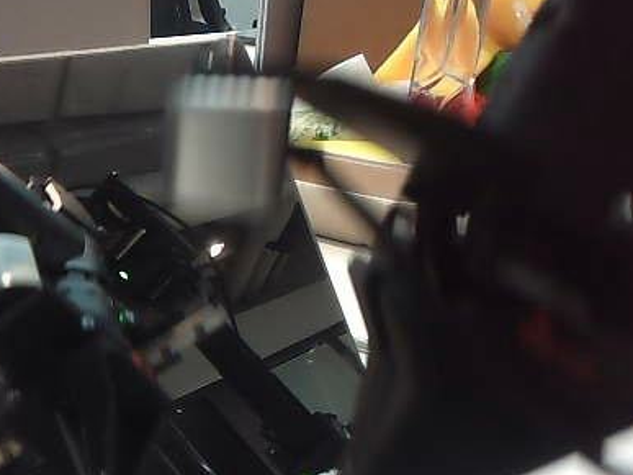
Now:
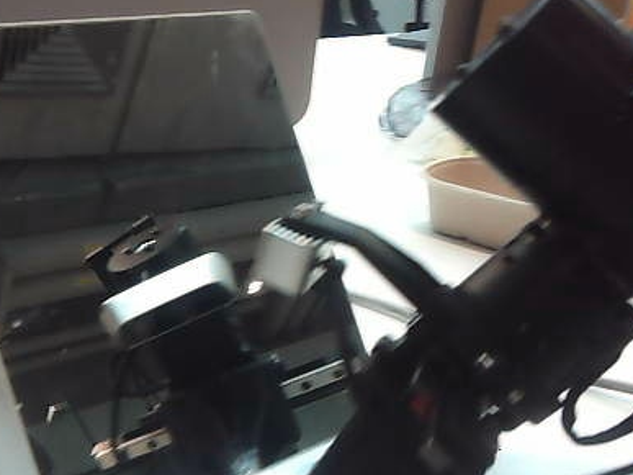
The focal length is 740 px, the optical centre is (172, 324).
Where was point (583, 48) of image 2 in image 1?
moved
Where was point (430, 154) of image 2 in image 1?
hidden
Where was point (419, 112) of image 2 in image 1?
hidden
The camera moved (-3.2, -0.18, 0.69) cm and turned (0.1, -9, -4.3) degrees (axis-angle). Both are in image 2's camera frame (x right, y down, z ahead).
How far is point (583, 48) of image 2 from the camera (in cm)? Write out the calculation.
Same point in image 1: it moved, so can't triangulate
Depth by eye ≈ 23.8 cm
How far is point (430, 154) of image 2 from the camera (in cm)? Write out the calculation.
Same point in image 1: hidden, so can't triangulate
Depth by eye ≈ 81.4 cm
